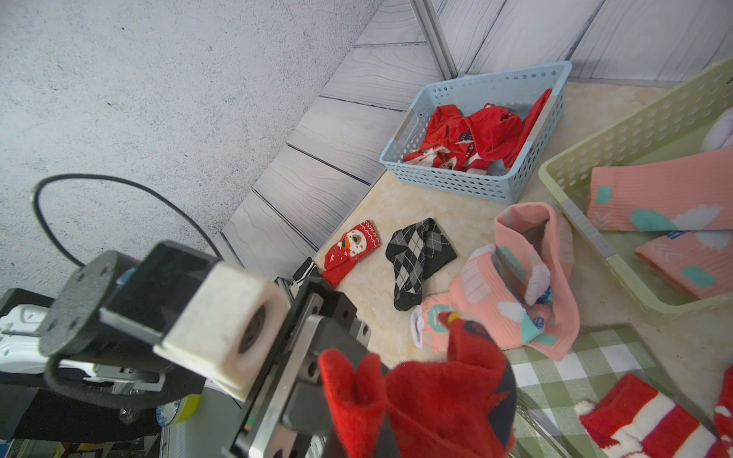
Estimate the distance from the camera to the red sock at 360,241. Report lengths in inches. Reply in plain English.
The camera depth at the red sock at 360,241 is 23.2 in.
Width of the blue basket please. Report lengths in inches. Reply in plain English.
Measured across, the blue basket comes to 11.3 in.
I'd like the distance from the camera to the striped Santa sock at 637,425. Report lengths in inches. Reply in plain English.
The striped Santa sock at 637,425 lies at roughly 9.7 in from the camera.
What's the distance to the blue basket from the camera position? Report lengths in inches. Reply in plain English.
The distance between the lens and the blue basket is 18.6 in.
